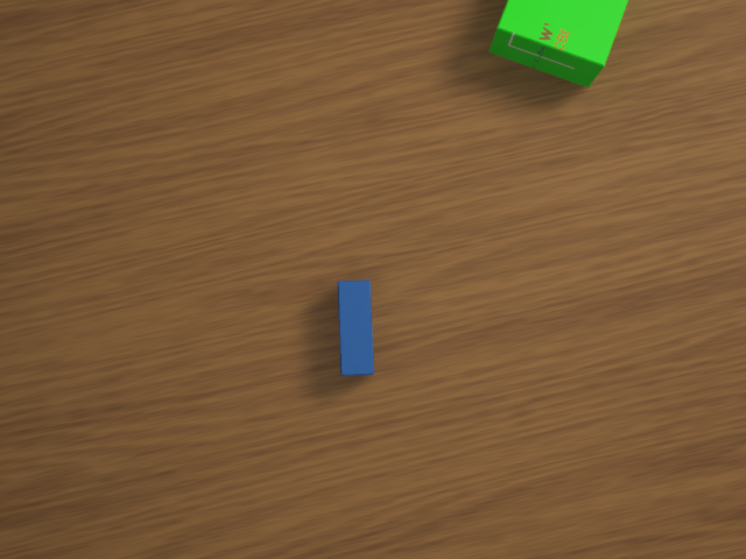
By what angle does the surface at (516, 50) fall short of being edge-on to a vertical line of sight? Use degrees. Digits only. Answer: 0
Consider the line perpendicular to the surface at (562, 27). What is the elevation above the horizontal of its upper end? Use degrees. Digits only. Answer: 90
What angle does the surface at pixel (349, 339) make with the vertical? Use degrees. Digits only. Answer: 90
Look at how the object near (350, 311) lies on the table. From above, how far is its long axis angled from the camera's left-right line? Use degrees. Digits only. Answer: 88
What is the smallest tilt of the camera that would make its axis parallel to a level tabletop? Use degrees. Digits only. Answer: 83
